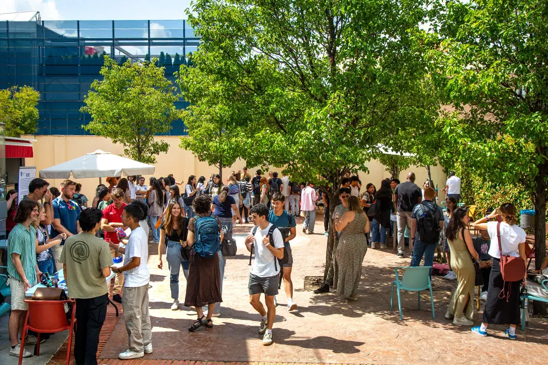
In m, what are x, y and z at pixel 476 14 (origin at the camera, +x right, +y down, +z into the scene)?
(3.09, -2.56, 7.34)

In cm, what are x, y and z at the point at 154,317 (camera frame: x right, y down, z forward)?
(-179, 203, 723)

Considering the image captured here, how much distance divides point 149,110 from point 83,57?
61.7 feet

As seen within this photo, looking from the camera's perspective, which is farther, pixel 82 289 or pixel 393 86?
pixel 393 86

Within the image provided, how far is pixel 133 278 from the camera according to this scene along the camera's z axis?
564 cm

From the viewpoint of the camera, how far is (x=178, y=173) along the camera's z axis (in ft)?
80.9

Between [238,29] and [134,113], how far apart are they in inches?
454

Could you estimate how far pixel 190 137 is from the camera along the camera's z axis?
21281 mm

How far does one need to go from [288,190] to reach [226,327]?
11.5 metres

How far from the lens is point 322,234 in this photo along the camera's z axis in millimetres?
15055

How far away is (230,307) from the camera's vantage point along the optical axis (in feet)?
25.4

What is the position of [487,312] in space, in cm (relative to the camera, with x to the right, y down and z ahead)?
(290, 177, 655)

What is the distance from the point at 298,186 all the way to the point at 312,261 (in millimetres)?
7154

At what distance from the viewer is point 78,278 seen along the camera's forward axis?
512 centimetres

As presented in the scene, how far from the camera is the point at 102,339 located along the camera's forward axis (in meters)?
6.33

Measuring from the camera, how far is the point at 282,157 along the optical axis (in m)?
7.85

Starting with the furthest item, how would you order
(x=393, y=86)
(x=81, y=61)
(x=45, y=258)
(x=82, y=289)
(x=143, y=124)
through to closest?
(x=81, y=61) → (x=143, y=124) → (x=393, y=86) → (x=45, y=258) → (x=82, y=289)

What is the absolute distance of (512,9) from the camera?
23.7ft

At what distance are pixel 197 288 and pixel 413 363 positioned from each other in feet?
9.36

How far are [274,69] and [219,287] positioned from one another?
3997mm

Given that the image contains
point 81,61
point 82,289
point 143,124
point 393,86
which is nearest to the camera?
point 82,289

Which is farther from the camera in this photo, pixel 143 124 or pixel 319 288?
pixel 143 124

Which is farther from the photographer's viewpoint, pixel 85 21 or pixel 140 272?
pixel 85 21
